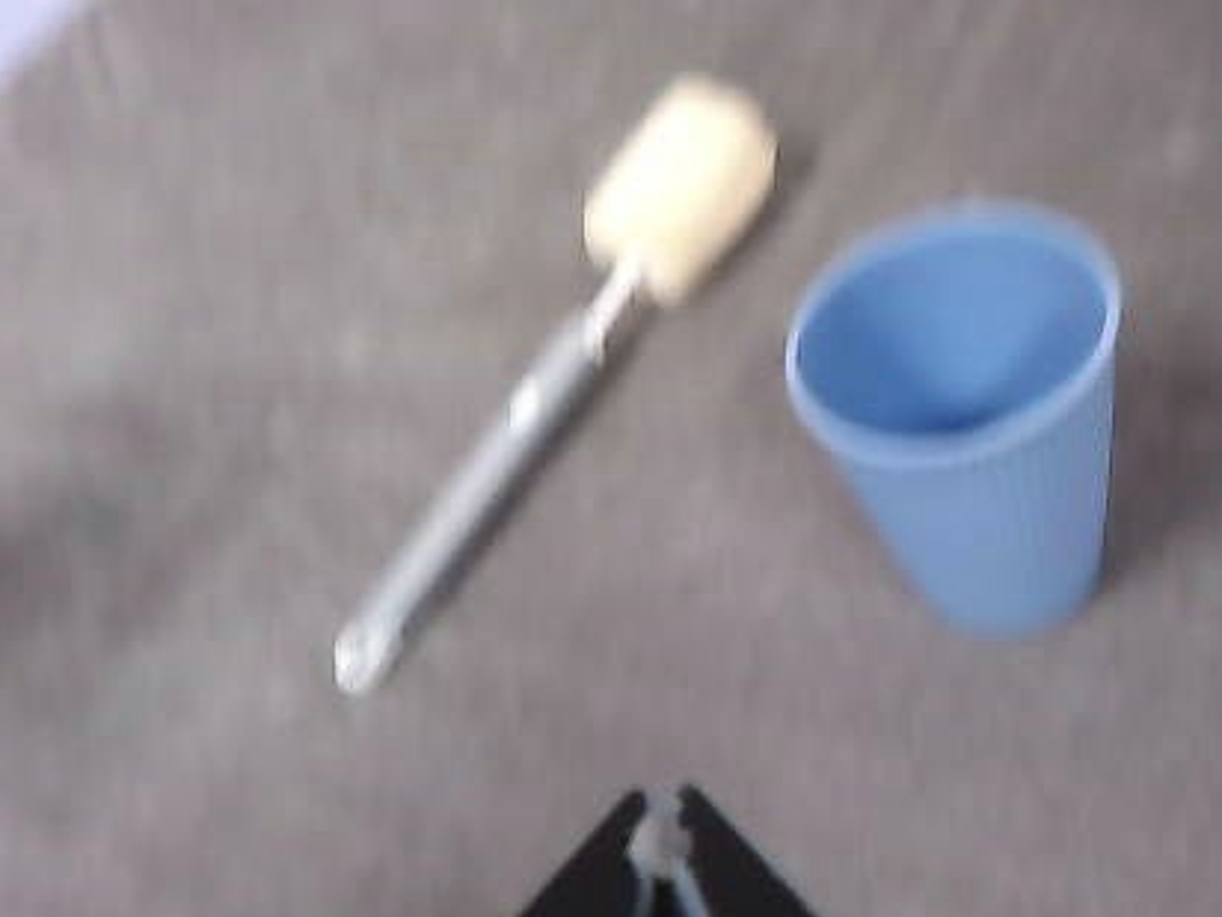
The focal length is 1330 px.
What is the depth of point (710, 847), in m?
0.12
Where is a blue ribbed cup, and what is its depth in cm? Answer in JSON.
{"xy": [953, 339], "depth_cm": 38.1}
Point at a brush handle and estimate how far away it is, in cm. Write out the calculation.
Position in the image: (565, 369)
Edges: (338, 686), (636, 272)
Apparent span = √((636 - 338)² + (686 - 272)²) = 510 px
True span ≈ 19.3 cm
Depth = focal length × true span / apparent span = 1330 × 19.3 / 510 = 50.3 cm
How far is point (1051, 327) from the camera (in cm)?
35.8
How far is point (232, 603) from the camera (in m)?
0.52
